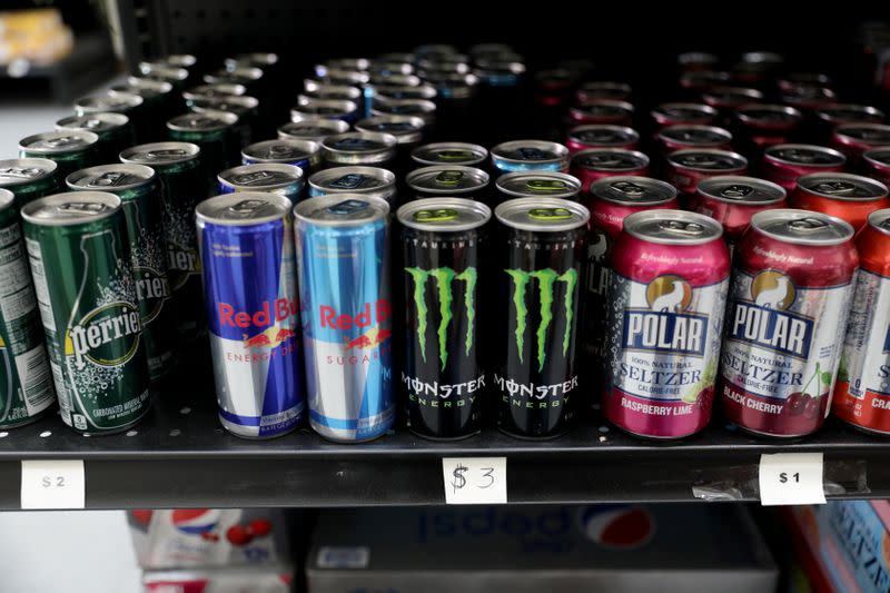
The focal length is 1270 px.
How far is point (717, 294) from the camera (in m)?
0.672
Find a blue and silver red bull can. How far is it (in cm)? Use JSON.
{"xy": [251, 312], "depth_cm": 68.3}
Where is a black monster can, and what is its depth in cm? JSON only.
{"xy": [540, 314], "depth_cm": 68.3}
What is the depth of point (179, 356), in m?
0.795
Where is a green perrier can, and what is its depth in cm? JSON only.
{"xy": [88, 309], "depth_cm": 68.6}
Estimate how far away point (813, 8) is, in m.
1.267
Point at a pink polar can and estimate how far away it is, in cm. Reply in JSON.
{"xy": [664, 324], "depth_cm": 67.6}
